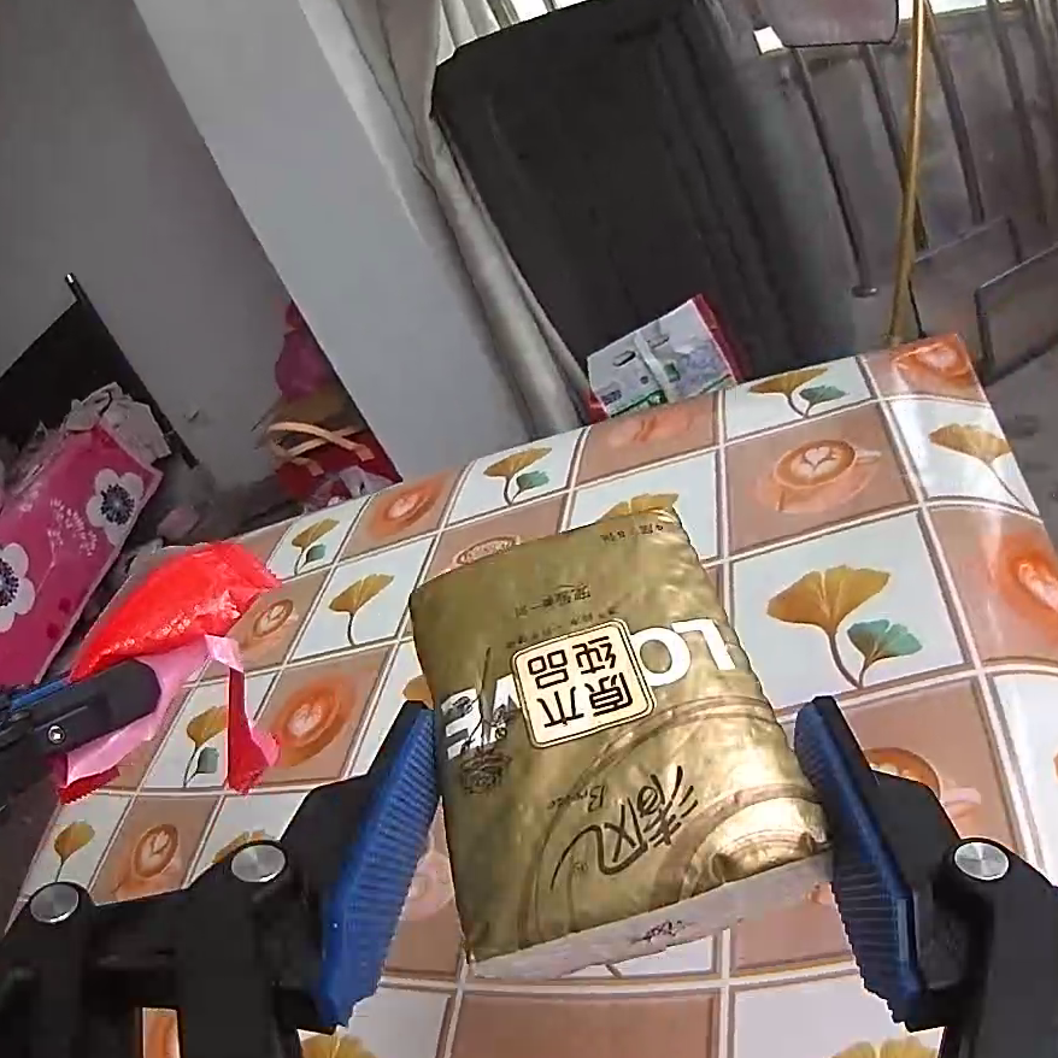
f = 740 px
**Is the table at pixel (912, 613) nearer the camera than the gold tissue pack at pixel (611, 746), or is it the reverse? Tell me briefly.**
Should be the gold tissue pack.

**To grasp the gold tissue pack at pixel (611, 746), what opening width is needed in m? Tell me briefly.**
Somewhere near 0.050 m.

